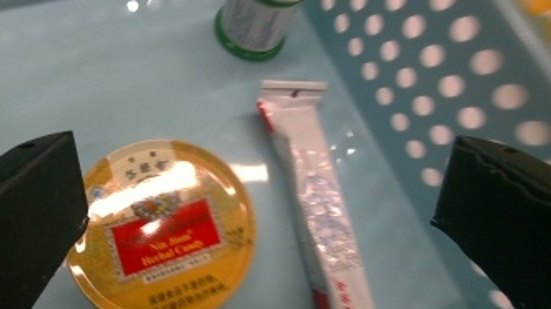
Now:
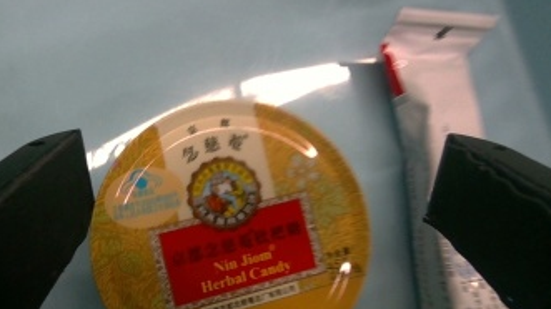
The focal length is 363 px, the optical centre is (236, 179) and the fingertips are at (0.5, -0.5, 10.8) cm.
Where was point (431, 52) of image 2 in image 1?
[292, 106]
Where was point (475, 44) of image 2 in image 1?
[319, 100]
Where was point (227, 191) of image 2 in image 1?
[156, 197]
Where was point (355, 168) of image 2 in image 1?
[242, 177]
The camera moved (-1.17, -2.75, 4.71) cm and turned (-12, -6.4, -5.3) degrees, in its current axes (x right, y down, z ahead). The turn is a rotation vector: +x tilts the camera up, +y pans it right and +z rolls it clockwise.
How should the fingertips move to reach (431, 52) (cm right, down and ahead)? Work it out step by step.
Match in image 1: (292, 106)
Lens distortion: small
Corrected for the turn = (292, 106) rotated by (12, 6.4, 5.3) degrees = (351, 27)
Parallax in x = 351 - 431 = -80 px
Pixels from centre = 351 - 236 = 115 px
Depth = (focal length × move right - pixels from centre × move ahead) / parallax = (363 × (-1.17) - 115 × 4.71) / (-80) = (-424.71 - 541.65) / (-80) = -966.36 / (-80) = 12.1 cm
Right of the camera = (x - centre x) × depth / focal length = (431 - 236) × 12.1 / 363 = 6.5 cm
Down from the camera = (y - centre y) × depth / focal length = (52 - 179) × 12.1 / 363 = -4.2 cm
From the fingertips = (right, down, depth) - fingertips = (6.5, -4.2, 12.1) - (0.5, -0.5, 10.8) = (6.0, -3.7, 1.3) cm
Between the fingers? no
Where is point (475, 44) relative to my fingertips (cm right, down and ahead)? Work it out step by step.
Match in image 1: (319, 100)
Lens distortion: small
Corrected for the turn = (319, 100) rotated by (12, 6.4, 5.3) degrees = (382, 22)
Parallax in x = 382 - 475 = -93 px
Pixels from centre = 382 - 236 = 146 px
Depth = (focal length × move right - pixels from centre × move ahead) / parallax = (363 × (-1.17) - 146 × 4.71) / (-93) = (-424.71 - 687.66) / (-93) = -1112.37 / (-93) = 12.0 cm
Right of the camera = (x - centre x) × depth / focal length = (475 - 236) × 12.0 / 363 = 7.9 cm
Down from the camera = (y - centre y) × depth / focal length = (44 - 179) × 12.0 / 363 = -4.5 cm
From the fingertips = (right, down, depth) - fingertips = (7.9, -4.5, 12.0) - (0.5, -0.5, 10.8) = (7.4, -4.0, 1.2) cm
Between the fingers? no
